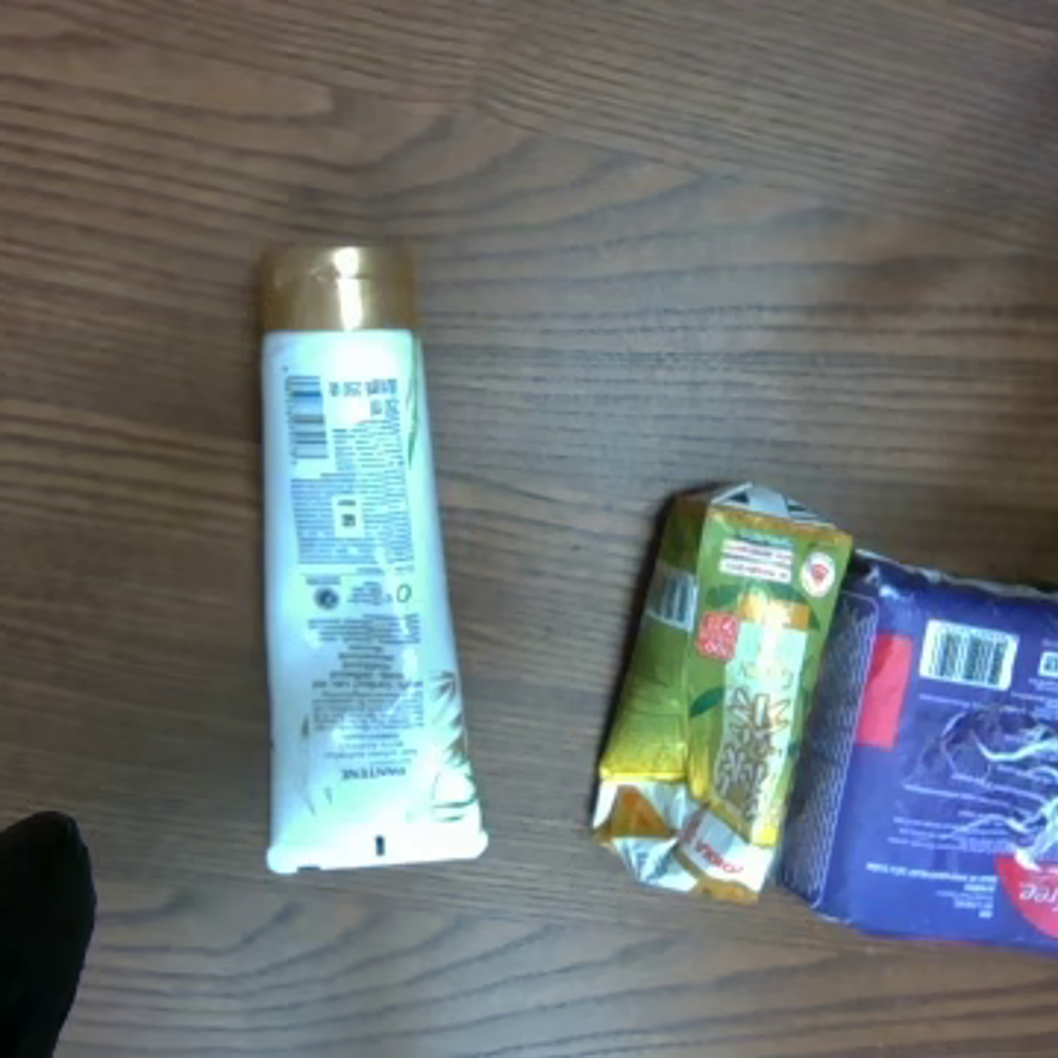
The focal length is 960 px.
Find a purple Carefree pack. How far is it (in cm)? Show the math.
Position in the image: (1003, 692)
Endpoints: (953, 938), (1023, 590)
Apparent span = √((1023 - 953)² + (938 - 590)²) = 355 px
Real span ≈ 12.1 cm
Depth = focal length · real span / apparent span = 960 · 12.1 / 355 = 32.7 cm
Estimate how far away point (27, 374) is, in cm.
31.7
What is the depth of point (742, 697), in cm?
31.2
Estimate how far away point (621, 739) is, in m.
0.344
